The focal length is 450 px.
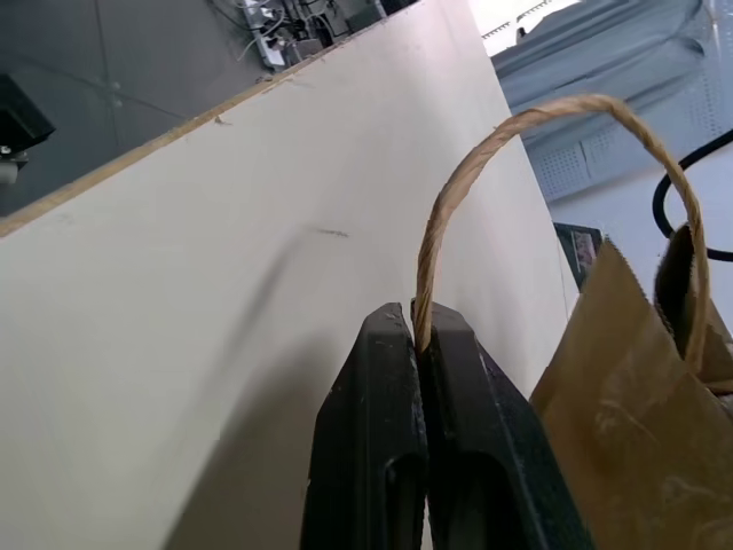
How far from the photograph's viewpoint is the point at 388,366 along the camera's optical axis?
71 millimetres

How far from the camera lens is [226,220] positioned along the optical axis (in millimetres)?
103

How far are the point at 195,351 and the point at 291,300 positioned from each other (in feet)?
0.103

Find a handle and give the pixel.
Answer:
[551, 139]

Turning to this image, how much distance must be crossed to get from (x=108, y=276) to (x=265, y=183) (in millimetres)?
51

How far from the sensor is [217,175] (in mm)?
103

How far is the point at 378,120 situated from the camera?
19.5cm

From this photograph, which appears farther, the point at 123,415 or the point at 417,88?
the point at 417,88

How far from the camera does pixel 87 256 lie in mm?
74

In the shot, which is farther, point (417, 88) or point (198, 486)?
point (417, 88)

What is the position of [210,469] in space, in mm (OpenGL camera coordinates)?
(-27, -36, -83)

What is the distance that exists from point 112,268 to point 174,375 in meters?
0.022

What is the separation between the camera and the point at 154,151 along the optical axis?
0.293 feet

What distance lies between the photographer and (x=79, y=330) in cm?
7.1

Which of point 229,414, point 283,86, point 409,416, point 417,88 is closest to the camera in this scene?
point 409,416

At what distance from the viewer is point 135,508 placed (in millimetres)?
72

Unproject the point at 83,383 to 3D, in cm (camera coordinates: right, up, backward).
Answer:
(-4.3, -1.7, -7.0)
